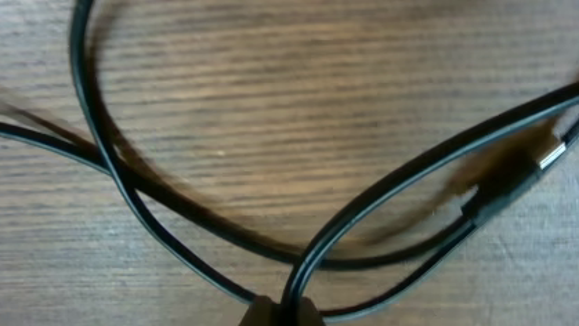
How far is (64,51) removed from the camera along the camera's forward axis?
3.99 inches

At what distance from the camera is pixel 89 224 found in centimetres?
12.8

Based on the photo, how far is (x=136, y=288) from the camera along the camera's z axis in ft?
0.464

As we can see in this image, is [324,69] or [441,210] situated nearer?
[324,69]

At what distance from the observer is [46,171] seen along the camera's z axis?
11.9 centimetres

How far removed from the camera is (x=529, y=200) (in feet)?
0.401

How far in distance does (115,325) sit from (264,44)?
10.9 cm

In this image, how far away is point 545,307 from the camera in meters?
0.144

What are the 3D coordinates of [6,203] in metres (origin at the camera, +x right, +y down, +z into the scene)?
(-0.079, 0.011, 0.124)

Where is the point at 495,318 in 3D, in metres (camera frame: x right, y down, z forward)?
(0.067, 0.051, 0.147)

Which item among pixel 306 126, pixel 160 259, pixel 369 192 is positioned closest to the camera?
pixel 369 192

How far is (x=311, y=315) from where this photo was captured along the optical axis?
8.1 centimetres

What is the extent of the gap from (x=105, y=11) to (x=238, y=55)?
3.0 cm

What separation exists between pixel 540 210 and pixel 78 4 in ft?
0.419

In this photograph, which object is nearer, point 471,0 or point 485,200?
point 471,0

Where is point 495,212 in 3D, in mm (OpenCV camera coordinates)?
(54, 13, 117)

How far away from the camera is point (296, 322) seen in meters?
0.079

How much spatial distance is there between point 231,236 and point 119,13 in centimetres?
6.6

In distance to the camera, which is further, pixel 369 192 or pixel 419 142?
pixel 419 142

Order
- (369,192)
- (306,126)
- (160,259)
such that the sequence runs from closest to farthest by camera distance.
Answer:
1. (369,192)
2. (306,126)
3. (160,259)

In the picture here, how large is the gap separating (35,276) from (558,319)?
168 mm

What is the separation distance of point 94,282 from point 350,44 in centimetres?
10.6

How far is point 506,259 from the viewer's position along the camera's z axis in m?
0.134
